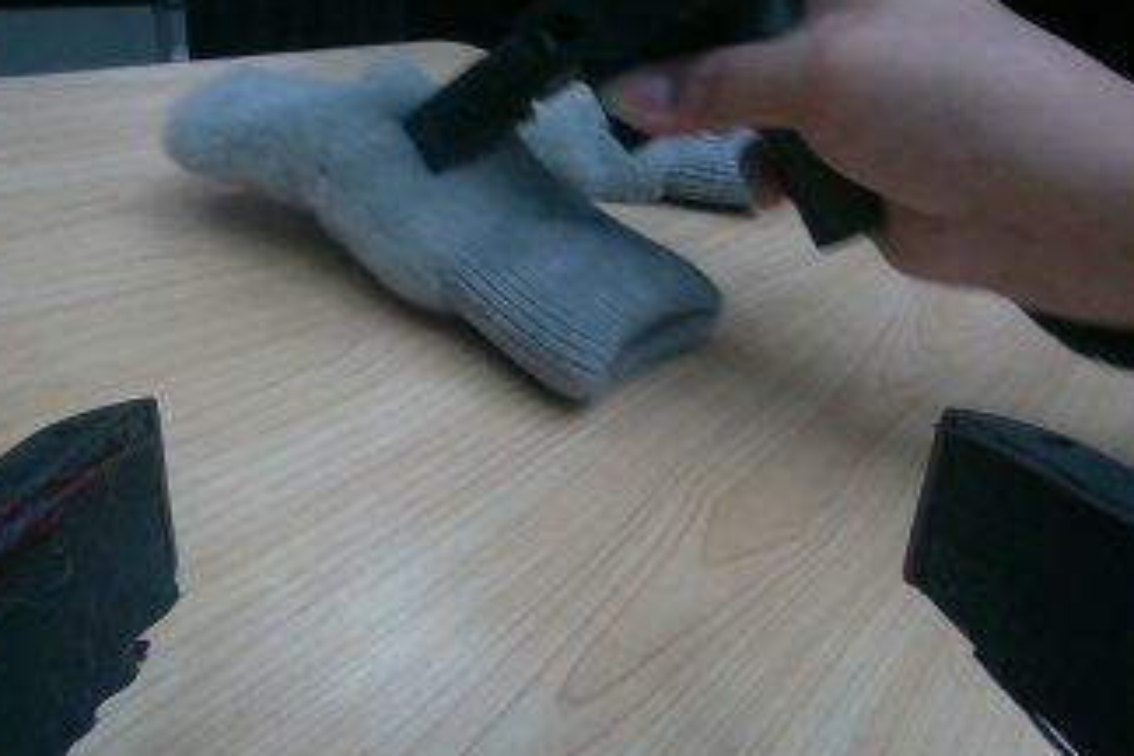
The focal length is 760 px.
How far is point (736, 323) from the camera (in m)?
0.302
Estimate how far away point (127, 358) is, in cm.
23.6
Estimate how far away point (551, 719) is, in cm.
15.2
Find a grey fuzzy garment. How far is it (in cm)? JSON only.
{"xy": [481, 239], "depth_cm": 25.6}
